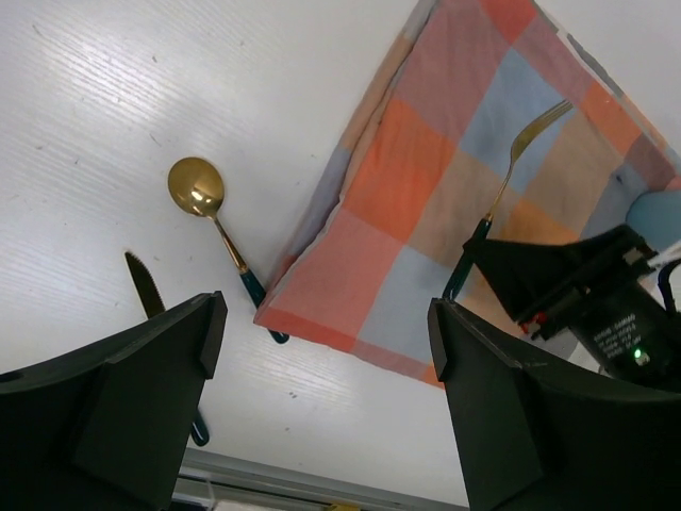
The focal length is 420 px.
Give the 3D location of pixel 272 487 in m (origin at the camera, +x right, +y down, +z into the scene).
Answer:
(-0.073, 0.246, 0.449)

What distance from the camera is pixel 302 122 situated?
13.64 inches

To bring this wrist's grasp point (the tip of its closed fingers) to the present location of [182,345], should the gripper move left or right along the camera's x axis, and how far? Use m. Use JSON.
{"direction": "left", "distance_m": 0.039}

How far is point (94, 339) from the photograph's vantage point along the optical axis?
1.113 ft

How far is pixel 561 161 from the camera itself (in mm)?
442

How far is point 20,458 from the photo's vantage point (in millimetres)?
62

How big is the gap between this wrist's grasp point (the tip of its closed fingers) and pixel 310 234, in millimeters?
216

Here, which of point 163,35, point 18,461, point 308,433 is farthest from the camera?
point 308,433

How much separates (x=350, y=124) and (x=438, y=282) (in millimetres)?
186

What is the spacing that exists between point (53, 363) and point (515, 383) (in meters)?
0.09

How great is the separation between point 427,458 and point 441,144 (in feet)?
1.24

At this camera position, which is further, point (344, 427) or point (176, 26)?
point (344, 427)

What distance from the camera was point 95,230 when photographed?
1.038ft

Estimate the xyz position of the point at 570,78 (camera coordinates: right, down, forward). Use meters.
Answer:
(0.229, -0.180, 0.411)

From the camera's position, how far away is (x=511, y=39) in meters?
0.38

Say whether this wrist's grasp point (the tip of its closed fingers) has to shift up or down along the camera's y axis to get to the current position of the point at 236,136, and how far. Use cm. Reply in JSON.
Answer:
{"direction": "up", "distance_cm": 11.4}

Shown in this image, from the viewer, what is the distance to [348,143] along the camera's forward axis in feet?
1.18

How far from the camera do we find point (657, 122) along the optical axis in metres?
0.48

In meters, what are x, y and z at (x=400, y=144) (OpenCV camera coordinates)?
(0.053, -0.101, 0.367)

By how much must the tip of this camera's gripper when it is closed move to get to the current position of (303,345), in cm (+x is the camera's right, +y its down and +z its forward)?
(-3.0, 6.7, 26.0)

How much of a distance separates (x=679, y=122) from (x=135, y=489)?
643mm

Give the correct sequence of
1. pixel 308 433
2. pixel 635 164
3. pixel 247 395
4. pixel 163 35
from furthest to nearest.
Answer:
1. pixel 635 164
2. pixel 308 433
3. pixel 247 395
4. pixel 163 35

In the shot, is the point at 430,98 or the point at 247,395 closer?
the point at 430,98

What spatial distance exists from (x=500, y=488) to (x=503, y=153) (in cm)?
38.4

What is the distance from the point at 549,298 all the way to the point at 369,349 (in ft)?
0.61

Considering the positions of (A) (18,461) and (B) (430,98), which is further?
(B) (430,98)

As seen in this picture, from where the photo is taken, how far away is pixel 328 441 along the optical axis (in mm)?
455
